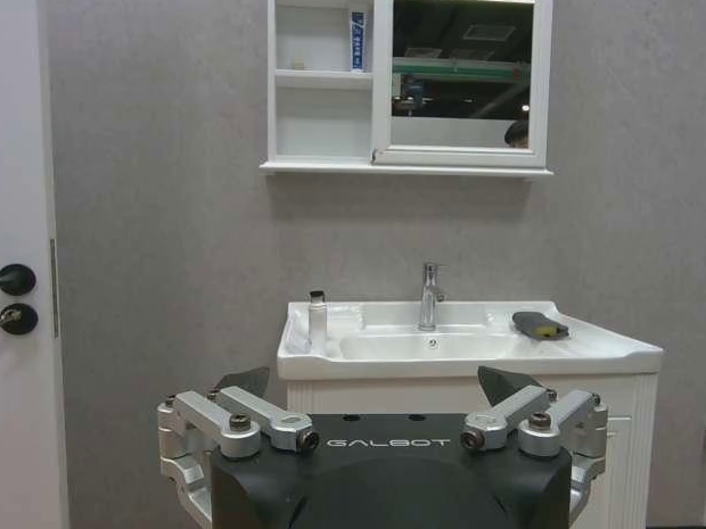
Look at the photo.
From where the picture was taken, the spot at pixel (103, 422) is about 1.32 m away.
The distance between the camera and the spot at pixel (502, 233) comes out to 1.35 m.
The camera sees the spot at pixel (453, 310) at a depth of 1.34 m.
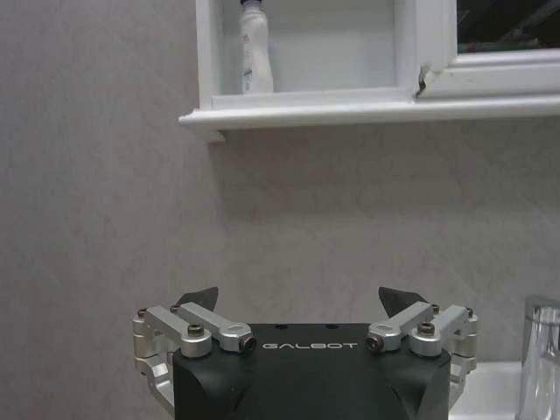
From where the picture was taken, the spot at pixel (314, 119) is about 0.43 m away.
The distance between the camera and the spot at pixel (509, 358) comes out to 0.54 m.
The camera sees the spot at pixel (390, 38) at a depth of 0.53 m.
